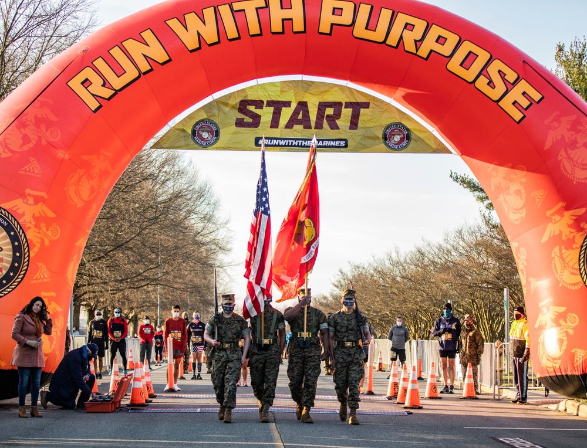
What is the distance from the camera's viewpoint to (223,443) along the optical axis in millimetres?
8453

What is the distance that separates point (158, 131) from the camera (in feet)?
45.5

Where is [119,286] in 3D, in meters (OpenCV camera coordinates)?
(-7.64, 2.74, 34.12)

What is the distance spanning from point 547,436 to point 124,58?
865 cm

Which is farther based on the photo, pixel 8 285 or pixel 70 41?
pixel 70 41

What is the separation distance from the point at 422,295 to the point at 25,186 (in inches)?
1287

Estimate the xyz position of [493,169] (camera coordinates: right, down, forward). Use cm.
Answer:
(349, -95, 1352)

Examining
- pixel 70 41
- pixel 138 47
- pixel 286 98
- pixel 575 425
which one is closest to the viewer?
pixel 575 425

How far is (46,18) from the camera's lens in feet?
74.0

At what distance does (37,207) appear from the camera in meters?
12.0

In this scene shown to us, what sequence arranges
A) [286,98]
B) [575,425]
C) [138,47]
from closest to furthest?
[575,425] → [138,47] → [286,98]

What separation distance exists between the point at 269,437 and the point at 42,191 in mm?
5611

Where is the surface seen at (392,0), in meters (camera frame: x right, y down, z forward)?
(1.72, -3.88, 13.49)

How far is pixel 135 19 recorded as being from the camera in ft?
43.3

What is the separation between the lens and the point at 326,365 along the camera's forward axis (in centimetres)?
1152

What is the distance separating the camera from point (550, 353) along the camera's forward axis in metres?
12.1

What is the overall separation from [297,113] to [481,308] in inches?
959

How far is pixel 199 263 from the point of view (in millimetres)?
37000

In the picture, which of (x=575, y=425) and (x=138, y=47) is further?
(x=138, y=47)

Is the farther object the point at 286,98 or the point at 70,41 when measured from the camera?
the point at 70,41

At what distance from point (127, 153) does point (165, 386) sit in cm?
552

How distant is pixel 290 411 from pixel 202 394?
137 inches

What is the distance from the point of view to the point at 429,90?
1373cm
